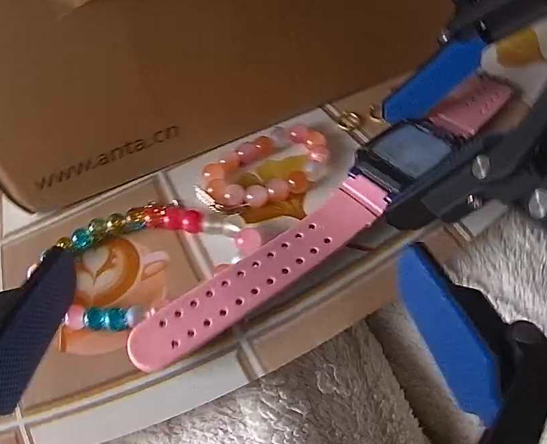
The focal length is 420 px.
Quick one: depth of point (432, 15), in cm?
19.4 cm.
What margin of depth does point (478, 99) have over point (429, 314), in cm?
7.5 cm.
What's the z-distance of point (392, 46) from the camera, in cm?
20.0 cm.
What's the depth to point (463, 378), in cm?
7.8 cm.
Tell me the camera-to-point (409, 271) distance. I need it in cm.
10.9 cm.
